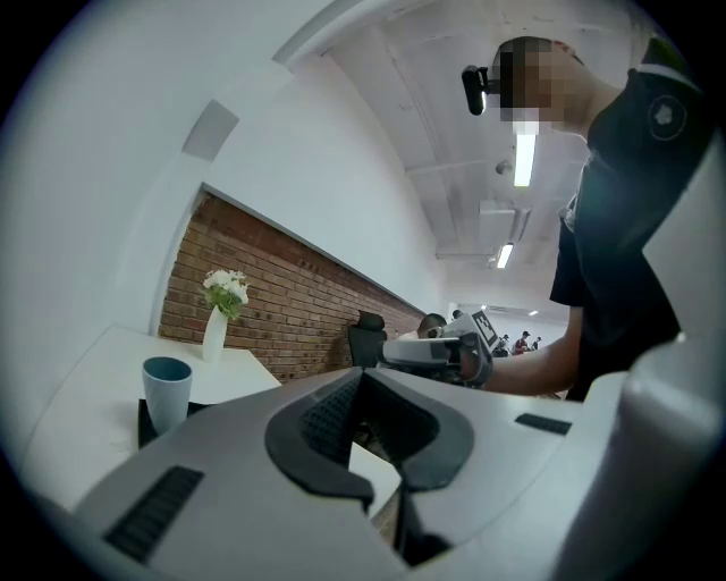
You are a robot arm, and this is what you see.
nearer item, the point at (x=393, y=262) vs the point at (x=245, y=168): point at (x=245, y=168)
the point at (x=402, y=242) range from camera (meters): 2.0
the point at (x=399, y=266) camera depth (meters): 2.0
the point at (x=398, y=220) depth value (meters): 1.9
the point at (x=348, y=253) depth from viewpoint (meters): 1.3
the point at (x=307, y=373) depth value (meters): 1.2
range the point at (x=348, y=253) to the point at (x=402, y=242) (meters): 1.0
